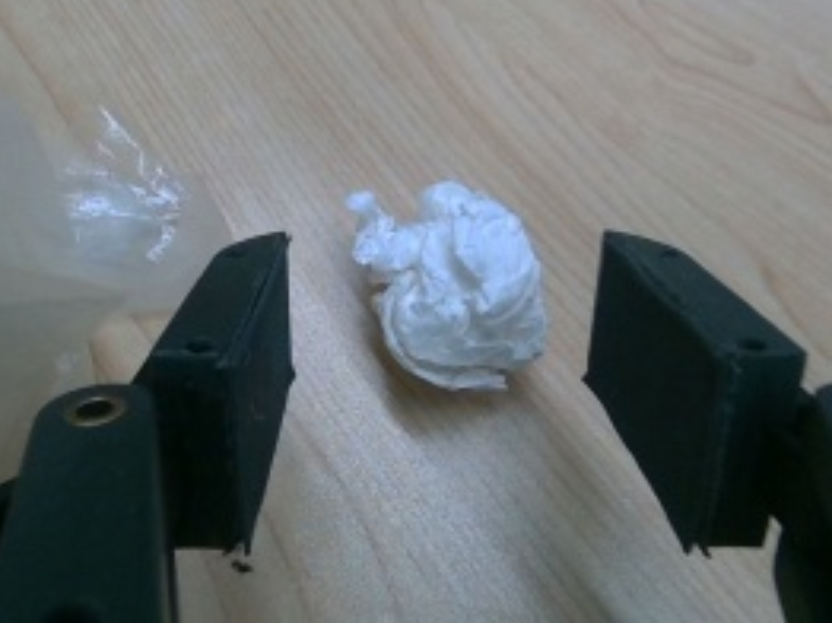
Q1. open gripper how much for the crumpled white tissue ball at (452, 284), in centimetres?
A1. 2.9 cm

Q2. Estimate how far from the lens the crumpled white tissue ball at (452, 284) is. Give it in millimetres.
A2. 118 mm

